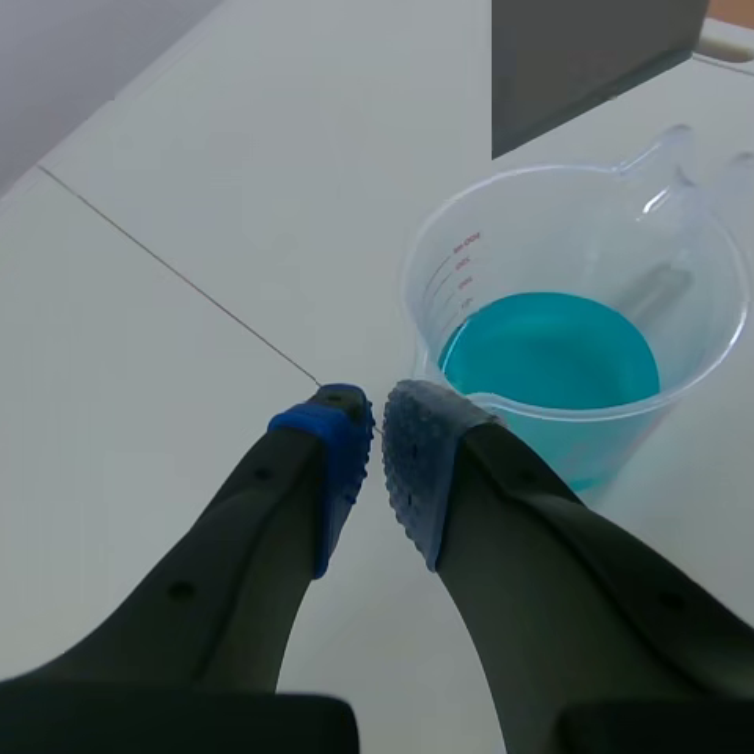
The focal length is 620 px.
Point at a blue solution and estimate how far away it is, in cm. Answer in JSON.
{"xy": [538, 349], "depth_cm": 23.9}
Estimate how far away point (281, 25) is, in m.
0.417
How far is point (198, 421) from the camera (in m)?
0.291
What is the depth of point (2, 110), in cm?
51.5
